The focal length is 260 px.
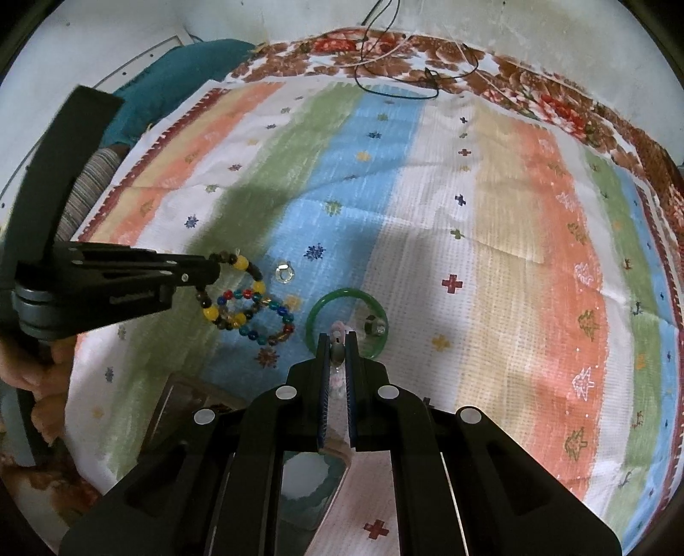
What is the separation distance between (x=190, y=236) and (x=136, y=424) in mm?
238

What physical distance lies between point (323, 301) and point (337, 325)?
31 mm

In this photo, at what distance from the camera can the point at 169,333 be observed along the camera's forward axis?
0.232 m

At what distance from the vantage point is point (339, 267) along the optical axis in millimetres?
259

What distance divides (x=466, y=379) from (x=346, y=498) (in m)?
0.141

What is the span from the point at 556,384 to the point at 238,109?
2.333ft

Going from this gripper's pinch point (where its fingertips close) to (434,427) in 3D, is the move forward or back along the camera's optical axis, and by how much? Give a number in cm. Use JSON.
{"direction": "back", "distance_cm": 6.4}

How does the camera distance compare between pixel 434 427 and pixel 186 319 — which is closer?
pixel 434 427

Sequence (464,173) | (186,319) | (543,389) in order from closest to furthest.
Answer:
1. (543,389)
2. (186,319)
3. (464,173)

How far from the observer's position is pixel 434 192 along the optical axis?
28.9cm

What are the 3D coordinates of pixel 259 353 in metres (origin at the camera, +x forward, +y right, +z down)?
(0.225, -0.075, 0.067)

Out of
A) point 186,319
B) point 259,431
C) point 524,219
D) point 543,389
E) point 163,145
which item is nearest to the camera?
point 259,431

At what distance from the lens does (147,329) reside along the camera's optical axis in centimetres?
23.4

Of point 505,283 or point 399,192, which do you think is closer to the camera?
point 505,283

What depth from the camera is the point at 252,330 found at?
0.235m

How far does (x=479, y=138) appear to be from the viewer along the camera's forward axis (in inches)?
13.60

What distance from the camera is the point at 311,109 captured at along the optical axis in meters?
0.420

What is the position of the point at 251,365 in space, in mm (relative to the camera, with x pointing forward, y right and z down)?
(221, -82, 78)

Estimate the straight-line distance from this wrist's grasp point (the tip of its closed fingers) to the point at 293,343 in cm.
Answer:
11.1

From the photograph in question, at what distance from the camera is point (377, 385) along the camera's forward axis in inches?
3.36

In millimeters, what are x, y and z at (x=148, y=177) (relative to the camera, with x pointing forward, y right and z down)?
(390, -382, -203)

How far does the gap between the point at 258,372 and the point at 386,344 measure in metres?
0.116

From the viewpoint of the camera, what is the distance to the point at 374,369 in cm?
9.5

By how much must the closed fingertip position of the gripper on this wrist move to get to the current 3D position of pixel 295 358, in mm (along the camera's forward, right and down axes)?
(92, -41, 33)

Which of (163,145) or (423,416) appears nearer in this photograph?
(423,416)

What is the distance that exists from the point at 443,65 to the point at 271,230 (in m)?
0.642

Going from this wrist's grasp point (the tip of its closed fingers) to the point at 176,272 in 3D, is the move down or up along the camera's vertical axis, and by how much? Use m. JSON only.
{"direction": "up", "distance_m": 0.041}
